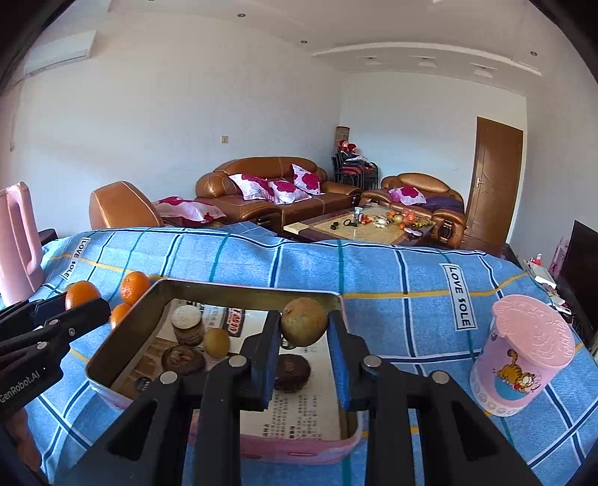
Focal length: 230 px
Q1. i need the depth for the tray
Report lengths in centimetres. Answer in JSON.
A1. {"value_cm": 15.3}

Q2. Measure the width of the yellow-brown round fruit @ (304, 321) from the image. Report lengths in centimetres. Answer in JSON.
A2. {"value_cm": 2.3}

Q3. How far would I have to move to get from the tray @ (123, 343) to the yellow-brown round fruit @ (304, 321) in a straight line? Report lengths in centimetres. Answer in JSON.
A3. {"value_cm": 17.8}

